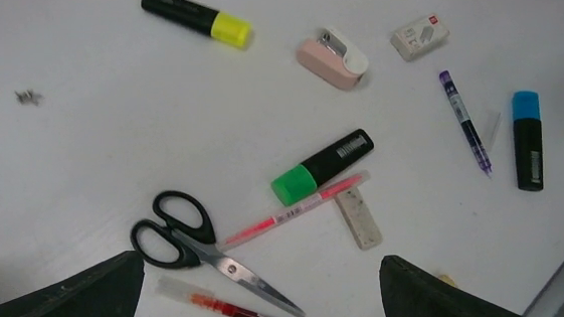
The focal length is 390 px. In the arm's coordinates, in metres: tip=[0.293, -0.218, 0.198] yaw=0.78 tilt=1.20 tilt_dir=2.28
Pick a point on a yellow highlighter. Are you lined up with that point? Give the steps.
Yellow highlighter: at (213, 23)
Spot straight below the gripper: (230, 302)
Gap right in the picture ≈ -0.025 m
Gap up in the picture ≈ 0.253 m
Picture right, in the arm's axes = (cos(yaw), sin(yaw)) = (cos(0.78), sin(0.78)) = (0.711, 0.703)
Picture up, in the arm's axes = (-sin(yaw), cos(yaw)) = (-0.703, 0.711)
Move = gap right · picture right + gap up · picture up = -0.025 · (0.711, 0.703) + 0.253 · (-0.703, 0.711) = (-0.196, 0.162) m
Goal = tip + move = (0.293, -0.218) + (-0.196, 0.162) = (0.097, -0.056) m
Distance to move = √((-0.196)² + 0.162²) = 0.254 m
Lined up (within 0.02 m)? 0.254 ≥ 0.02, so no
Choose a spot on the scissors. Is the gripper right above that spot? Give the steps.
Scissors: at (193, 243)
Spot straight below the gripper: (230, 302)
Gap right in the picture ≈ -0.032 m
Gap up in the picture ≈ 0.047 m
Picture right, in the arm's axes = (cos(yaw), sin(yaw)) = (cos(0.78), sin(0.78)) = (0.711, 0.703)
Picture up, in the arm's axes = (-sin(yaw), cos(yaw)) = (-0.703, 0.711)
Move = gap right · picture right + gap up · picture up = -0.032 · (0.711, 0.703) + 0.047 · (-0.703, 0.711) = (-0.056, 0.011) m
Goal = tip + move = (0.293, -0.218) + (-0.056, 0.011) = (0.237, -0.207) m
Distance to move = √((-0.056)² + 0.011²) = 0.057 m
Lined up (within 0.02 m)? 0.057 ≥ 0.02, so no
